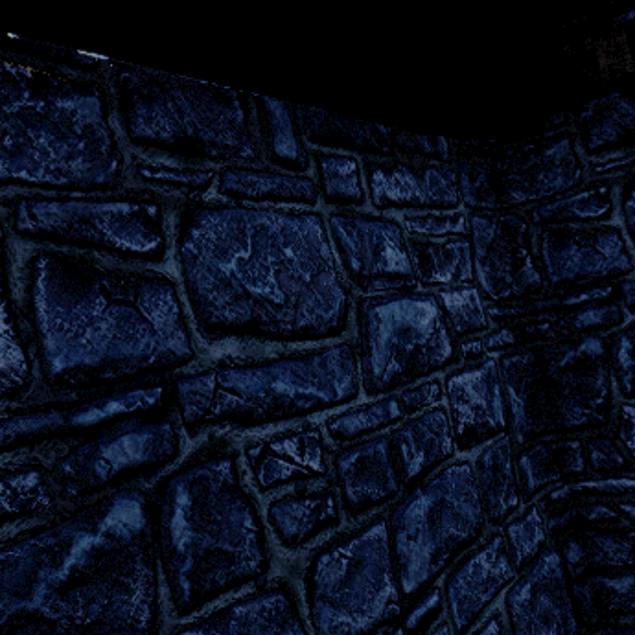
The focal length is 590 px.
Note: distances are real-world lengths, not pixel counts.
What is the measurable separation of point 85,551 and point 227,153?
6.84 feet

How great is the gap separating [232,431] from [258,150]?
1635 millimetres

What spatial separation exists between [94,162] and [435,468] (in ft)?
9.69

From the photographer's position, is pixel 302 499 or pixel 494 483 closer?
pixel 302 499

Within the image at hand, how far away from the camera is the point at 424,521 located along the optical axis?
395 centimetres

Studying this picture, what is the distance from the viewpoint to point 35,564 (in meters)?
2.18

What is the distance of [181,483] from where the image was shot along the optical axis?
2.68 meters

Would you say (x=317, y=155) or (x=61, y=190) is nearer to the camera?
(x=61, y=190)

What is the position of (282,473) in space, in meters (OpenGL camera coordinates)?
(-0.18, -0.82, -3.13)

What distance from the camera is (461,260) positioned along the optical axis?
5.02m

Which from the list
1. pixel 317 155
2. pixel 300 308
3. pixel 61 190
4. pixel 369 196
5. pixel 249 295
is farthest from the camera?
pixel 369 196

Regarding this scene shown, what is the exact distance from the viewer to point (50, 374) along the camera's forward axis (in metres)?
2.34

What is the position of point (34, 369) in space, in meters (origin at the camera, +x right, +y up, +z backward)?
(-1.10, -0.20, -2.29)

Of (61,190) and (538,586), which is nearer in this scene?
(61,190)

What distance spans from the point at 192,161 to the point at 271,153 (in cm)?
62

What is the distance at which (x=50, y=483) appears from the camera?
2266 millimetres

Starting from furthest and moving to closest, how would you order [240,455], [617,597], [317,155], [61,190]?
[617,597] > [317,155] > [240,455] > [61,190]

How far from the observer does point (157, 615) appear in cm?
249

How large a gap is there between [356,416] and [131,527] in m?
1.57

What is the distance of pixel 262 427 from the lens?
3081 millimetres

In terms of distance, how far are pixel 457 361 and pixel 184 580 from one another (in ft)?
9.07

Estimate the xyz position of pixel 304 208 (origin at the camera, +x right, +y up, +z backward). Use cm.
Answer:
(-8, 68, -365)

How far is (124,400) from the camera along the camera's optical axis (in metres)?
2.55
